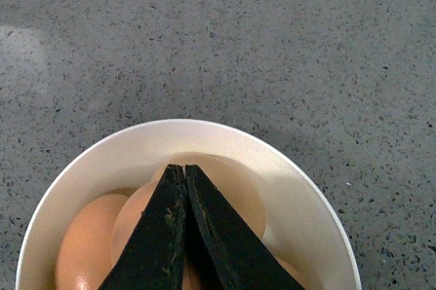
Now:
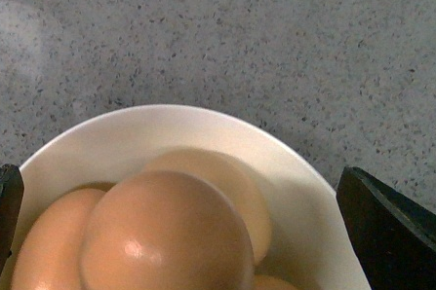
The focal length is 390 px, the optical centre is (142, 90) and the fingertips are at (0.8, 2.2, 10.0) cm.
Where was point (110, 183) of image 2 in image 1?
[128, 187]
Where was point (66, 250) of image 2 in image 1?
[99, 246]
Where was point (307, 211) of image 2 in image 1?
[295, 201]
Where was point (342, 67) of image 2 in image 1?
[324, 69]
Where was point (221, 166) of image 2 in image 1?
[222, 168]
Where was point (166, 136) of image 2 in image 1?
[172, 145]
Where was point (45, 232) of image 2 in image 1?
[79, 233]
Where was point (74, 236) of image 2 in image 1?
[104, 235]
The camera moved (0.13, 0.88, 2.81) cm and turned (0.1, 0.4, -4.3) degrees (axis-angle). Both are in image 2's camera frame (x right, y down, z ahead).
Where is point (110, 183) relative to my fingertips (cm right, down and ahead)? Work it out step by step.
Same point in image 1: (128, 187)
Lens distortion: small
Corrected for the turn = (128, 187) rotated by (-0.1, -0.4, 4.3) degrees = (118, 186)
Shift in x = 118 - 110 = 8 px, too small to triangulate
Depth ≈ 14.7 cm
Right of the camera = (x - centre x) * depth / focal length = (110 - 142) * 14.7 / 390 = -1.2 cm
Down from the camera = (y - centre y) * depth / focal length = (183 - 90) * 14.7 / 390 = 3.5 cm
From the fingertips = (right, down, depth) - fingertips = (-1.2, 3.5, 14.7) - (0.8, 2.2, 10.0) = (-2.0, 1.3, 4.7) cm
Between the fingers? no
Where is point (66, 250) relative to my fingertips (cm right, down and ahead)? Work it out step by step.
Same point in image 1: (99, 246)
Lens distortion: small
Corrected for the turn = (99, 246) rotated by (-0.1, -0.4, 4.3) degrees = (85, 243)
Shift in x = 85 - 66 = 19 px
Pixels from centre = 85 - 142 = -57 px
Depth = (focal length * move right - pixels from centre * move ahead) / shift = (390 * 0.13 - (-57) * 2.81) / 19 = (50.7 - (-160.17)) / 19 = 210.87 / 19 = 11.1 cm
Right of the camera = (x - centre x) * depth / focal length = (66 - 142) * 11.1 / 390 = -2.2 cm
Down from the camera = (y - centre y) * depth / focal length = (250 - 90) * 11.1 / 390 = 4.6 cm
From the fingertips = (right, down, depth) - fingertips = (-2.2, 4.6, 11.1) - (0.8, 2.2, 10.0) = (-3.0, 2.4, 1.1) cm
Between the fingers? no
